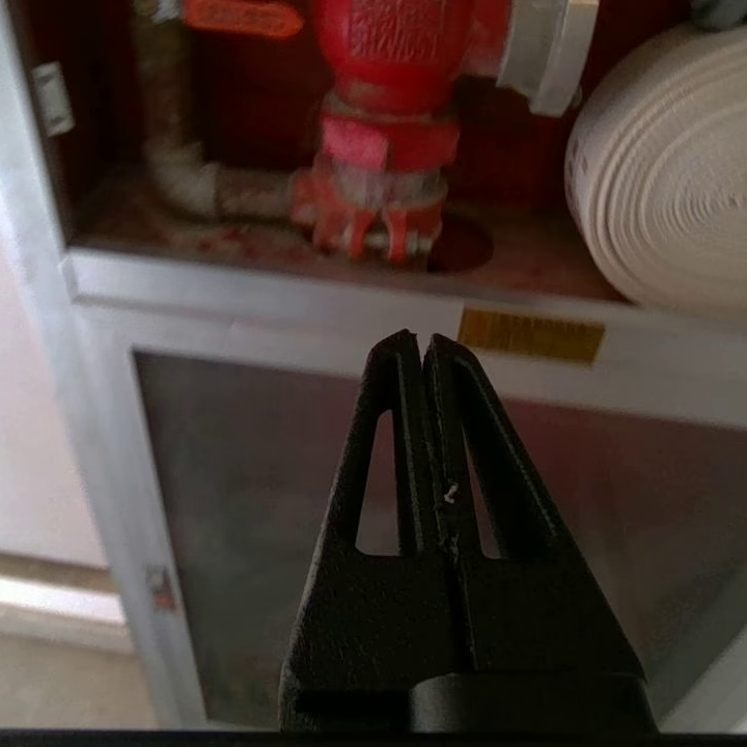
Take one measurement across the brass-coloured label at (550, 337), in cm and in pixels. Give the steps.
Physical size ≈ 9.5 cm
Endpoints: (458, 326), (603, 344)
Size in the image = √((603 − 458)² + (344 − 326)²) = 146 px
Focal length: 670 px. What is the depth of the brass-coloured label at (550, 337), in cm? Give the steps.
Distance from the camera = focal length × physical size / size in the image = 670 × 9.5 / 146 = 43.6 cm
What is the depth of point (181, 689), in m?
0.867
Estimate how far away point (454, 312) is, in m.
0.437
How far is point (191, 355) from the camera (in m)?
0.493
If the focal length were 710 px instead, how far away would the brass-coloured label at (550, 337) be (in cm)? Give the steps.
Distance from the camera = focal length × physical size / size in the image = 710 × 9.5 / 146 = 46.2 cm
